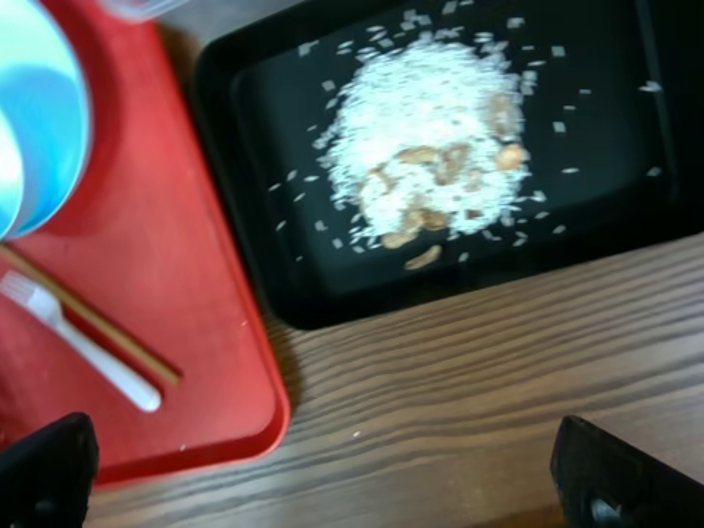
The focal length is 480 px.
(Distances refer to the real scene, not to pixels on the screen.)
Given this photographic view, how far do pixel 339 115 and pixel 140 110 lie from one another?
142 mm

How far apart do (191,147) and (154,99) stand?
0.151ft

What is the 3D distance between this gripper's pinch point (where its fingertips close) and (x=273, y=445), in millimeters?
283

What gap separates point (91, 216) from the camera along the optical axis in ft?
1.14

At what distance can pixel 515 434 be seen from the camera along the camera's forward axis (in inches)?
13.59

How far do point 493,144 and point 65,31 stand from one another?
0.30 m

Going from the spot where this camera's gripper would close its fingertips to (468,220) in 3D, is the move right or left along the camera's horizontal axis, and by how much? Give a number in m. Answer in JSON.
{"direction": "right", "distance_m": 0.081}

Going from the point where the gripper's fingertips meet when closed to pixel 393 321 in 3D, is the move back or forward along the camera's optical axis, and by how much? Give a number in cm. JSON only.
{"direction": "forward", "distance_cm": 24.4}

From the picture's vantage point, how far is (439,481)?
362 mm

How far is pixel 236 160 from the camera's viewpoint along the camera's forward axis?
31.0cm

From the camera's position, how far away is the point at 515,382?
33.7 cm

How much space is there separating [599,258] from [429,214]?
0.336ft

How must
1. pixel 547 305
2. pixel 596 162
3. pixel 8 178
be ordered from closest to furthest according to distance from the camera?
1. pixel 596 162
2. pixel 547 305
3. pixel 8 178

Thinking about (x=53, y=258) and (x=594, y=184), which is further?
(x=53, y=258)

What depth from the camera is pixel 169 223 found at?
0.34 meters

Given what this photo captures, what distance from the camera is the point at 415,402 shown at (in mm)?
350

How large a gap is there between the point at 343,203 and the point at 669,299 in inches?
8.53

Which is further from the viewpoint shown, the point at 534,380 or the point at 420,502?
the point at 420,502

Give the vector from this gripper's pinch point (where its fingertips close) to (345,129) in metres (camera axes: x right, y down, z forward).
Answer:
(0.001, -0.122, 0.215)

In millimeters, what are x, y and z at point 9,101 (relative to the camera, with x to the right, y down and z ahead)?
(-249, -118, 329)

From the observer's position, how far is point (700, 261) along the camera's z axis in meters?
0.30

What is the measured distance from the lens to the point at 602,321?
320 millimetres

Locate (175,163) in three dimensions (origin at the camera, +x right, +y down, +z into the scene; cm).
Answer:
(-12.6, -7.1, 33.1)

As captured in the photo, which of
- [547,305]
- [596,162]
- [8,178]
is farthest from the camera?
[8,178]

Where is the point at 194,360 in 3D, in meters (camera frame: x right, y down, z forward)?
(-0.123, 0.075, 0.364)

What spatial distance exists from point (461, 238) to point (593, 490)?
0.792 feet
